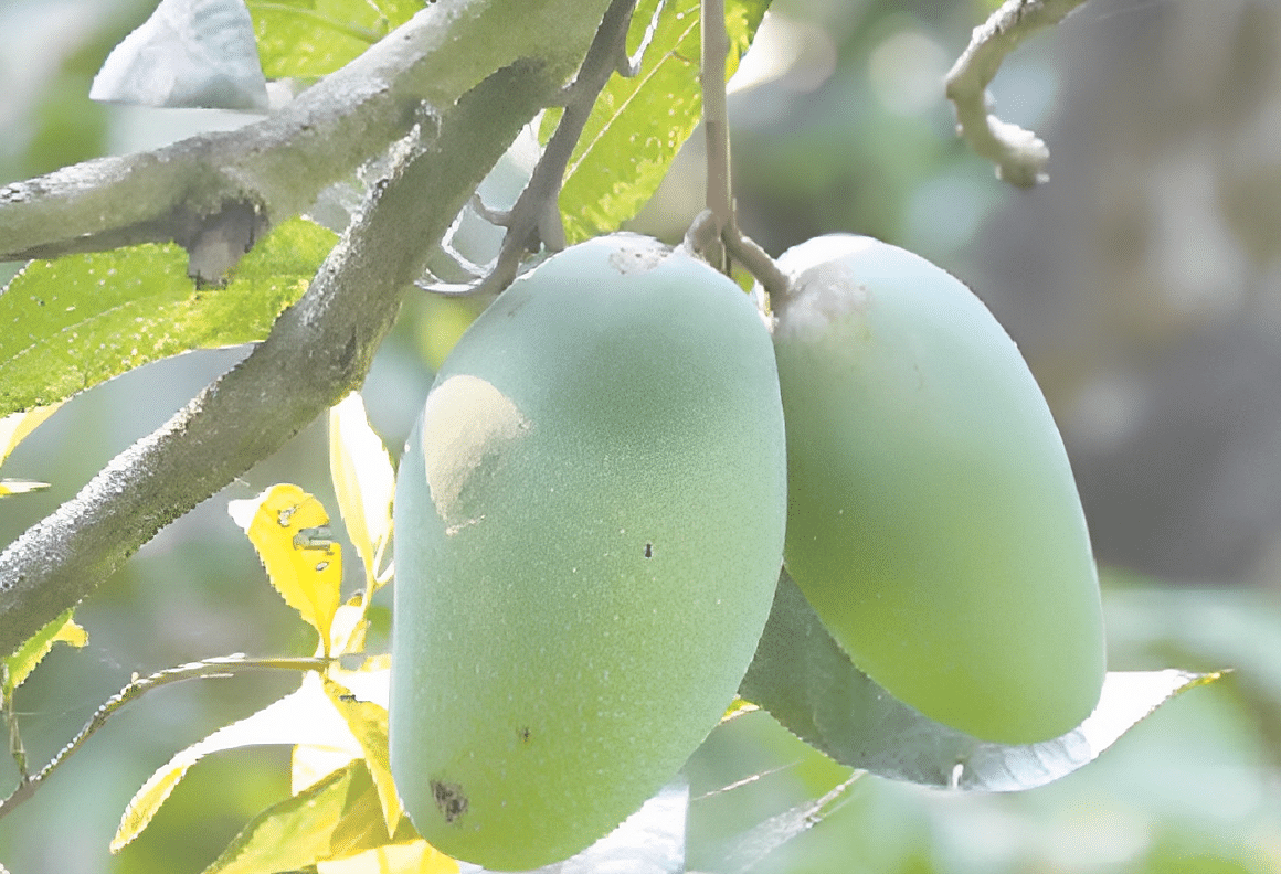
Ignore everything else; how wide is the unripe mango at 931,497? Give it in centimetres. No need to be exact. 5 centimetres
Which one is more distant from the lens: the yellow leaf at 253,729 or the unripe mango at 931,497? the yellow leaf
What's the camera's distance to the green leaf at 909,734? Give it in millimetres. 387 millimetres
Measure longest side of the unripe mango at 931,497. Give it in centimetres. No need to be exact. 10 centimetres
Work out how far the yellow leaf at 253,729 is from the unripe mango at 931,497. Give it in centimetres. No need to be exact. 17 centimetres
